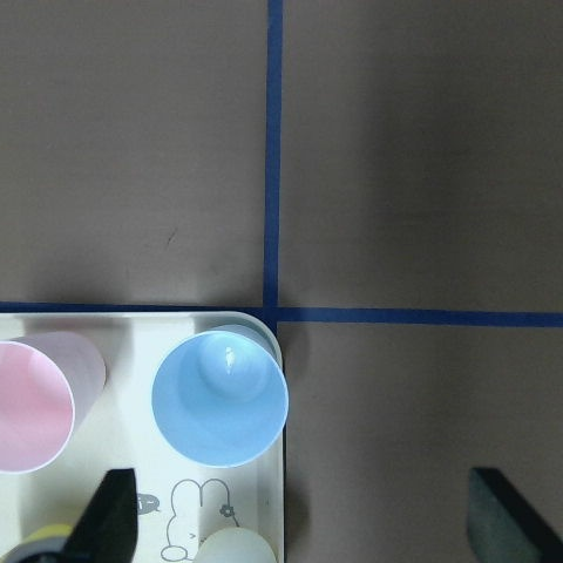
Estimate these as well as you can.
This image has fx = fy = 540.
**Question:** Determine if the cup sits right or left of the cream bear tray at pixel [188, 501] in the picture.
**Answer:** Left

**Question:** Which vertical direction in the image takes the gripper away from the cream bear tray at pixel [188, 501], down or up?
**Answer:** Up

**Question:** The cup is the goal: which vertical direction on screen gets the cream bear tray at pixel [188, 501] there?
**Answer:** Up

